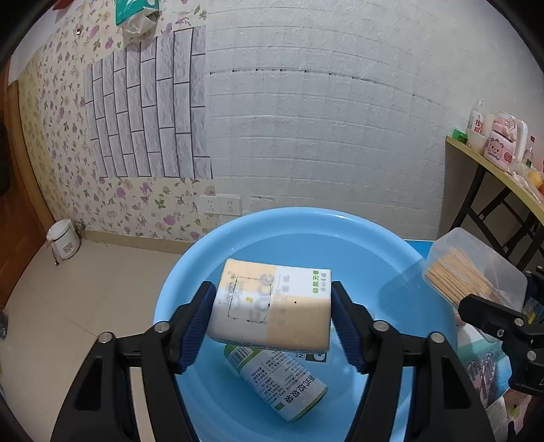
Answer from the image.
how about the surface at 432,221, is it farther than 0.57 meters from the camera Yes
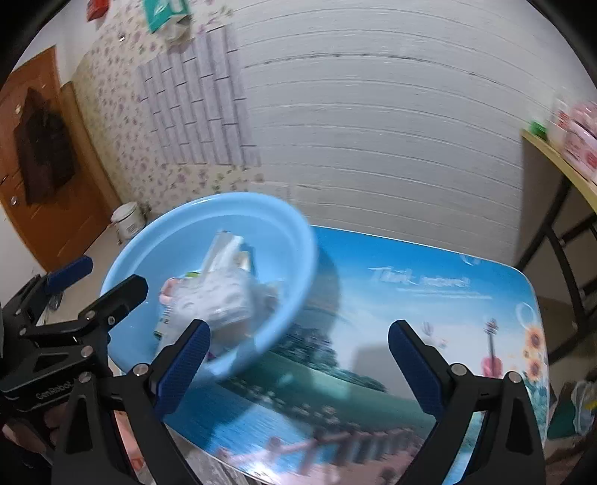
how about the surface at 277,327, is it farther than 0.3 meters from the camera No
